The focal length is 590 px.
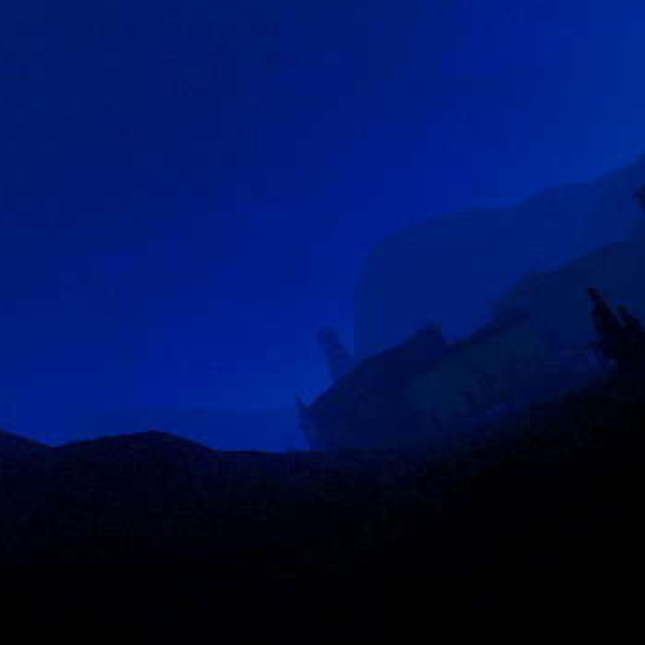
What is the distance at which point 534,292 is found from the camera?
74.5m

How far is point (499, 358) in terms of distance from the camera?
57.3 meters

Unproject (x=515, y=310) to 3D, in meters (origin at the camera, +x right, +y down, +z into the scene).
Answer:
(19.39, -0.94, 61.96)

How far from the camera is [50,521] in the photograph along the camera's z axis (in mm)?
22550

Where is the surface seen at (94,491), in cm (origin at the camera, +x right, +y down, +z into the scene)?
(-1034, 769, 2516)

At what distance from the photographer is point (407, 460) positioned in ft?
137

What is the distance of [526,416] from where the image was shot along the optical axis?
119ft

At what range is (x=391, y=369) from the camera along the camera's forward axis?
66.1m

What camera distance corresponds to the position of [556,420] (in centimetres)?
2534

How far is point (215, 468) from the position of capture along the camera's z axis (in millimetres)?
36972

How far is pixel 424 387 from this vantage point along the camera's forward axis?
61098 millimetres
